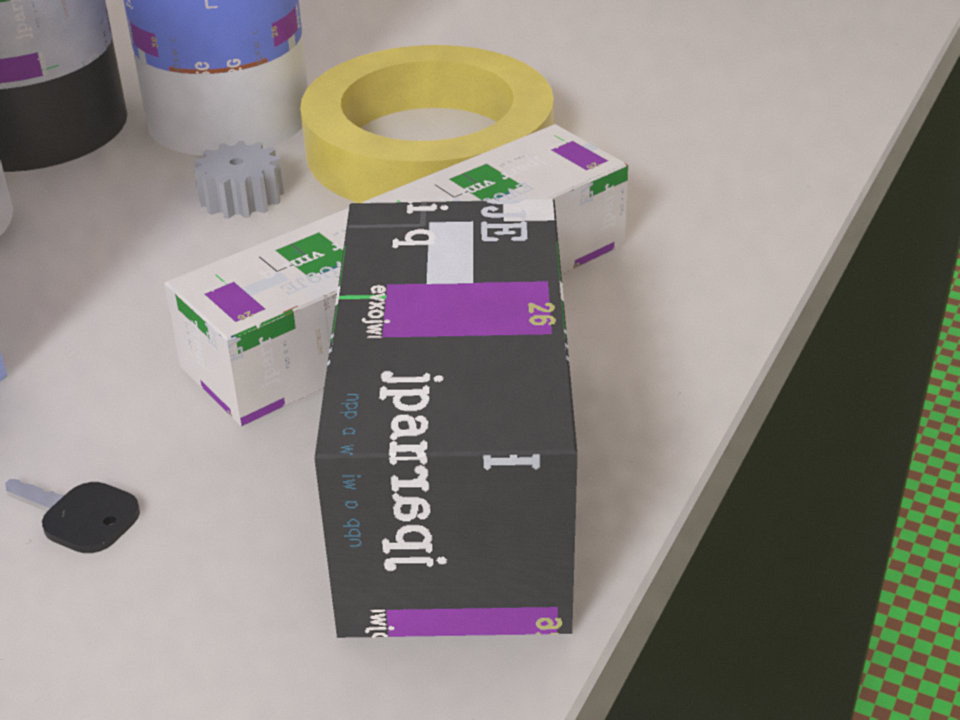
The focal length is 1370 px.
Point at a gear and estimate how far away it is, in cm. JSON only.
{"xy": [238, 179], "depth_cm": 56.5}
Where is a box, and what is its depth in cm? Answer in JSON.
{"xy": [449, 424], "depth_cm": 35.8}
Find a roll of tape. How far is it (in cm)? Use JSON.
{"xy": [413, 87], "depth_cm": 64.1}
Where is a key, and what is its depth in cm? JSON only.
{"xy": [81, 513], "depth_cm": 43.0}
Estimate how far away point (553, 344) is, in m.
0.38
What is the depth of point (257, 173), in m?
0.57
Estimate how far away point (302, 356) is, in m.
0.47
